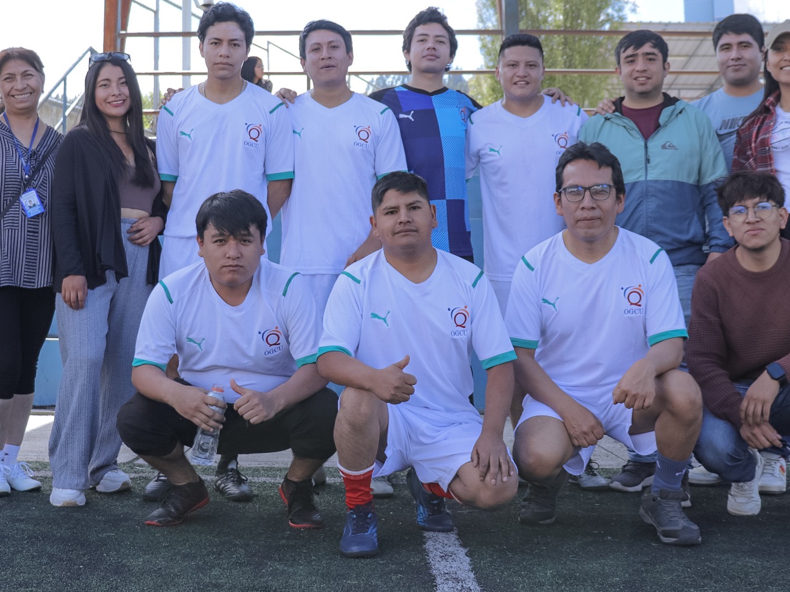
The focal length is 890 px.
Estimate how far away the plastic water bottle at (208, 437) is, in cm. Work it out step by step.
Edges: (214, 386), (201, 465)
Real size ≈ 26.4 cm
Size in pixels = √((214 - 201)² + (465 - 386)²) = 80 px
Distance from the camera = focal length · real size / size in pixels = 890 · 26.4 / 80 = 293.7 cm
